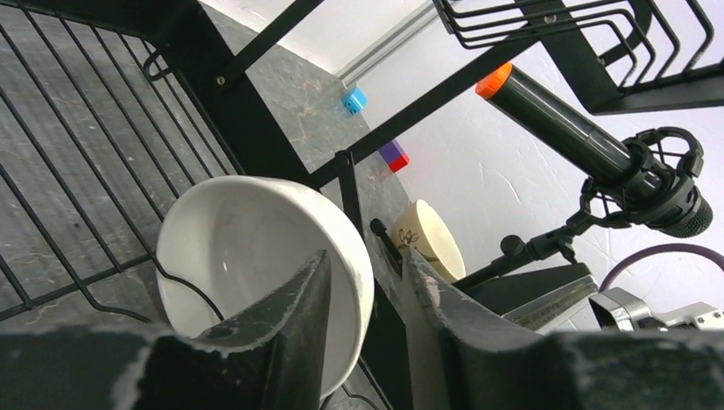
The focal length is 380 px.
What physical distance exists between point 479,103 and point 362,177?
282mm

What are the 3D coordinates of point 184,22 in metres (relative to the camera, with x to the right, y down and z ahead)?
(-0.133, -0.137, 0.285)

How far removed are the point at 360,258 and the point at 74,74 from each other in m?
0.216

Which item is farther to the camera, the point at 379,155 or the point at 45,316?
the point at 379,155

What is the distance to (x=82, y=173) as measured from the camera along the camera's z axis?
206 millimetres

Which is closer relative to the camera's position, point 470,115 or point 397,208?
point 397,208

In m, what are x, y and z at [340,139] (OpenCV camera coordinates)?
(-0.032, -0.096, 0.557)

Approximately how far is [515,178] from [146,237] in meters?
0.591

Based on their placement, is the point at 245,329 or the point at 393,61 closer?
the point at 245,329

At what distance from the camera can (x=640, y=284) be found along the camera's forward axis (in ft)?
1.920

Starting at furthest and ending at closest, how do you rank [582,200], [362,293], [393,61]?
[393,61] → [582,200] → [362,293]

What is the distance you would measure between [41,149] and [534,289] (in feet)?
1.788

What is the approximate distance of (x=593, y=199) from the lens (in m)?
0.357

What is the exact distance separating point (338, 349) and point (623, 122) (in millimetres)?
628

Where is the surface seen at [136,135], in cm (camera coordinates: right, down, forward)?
(-14.7, -4.5, 24.8)

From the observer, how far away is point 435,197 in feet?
2.334

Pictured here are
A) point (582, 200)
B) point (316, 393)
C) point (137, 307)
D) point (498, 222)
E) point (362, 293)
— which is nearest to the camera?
point (316, 393)

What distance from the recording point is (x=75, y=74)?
0.772 ft

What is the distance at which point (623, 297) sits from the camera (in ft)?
0.821

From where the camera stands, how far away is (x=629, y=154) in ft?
1.009

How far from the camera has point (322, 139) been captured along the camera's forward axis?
0.504 m

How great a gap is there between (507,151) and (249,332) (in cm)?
66.1

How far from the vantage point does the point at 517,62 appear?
0.647 metres
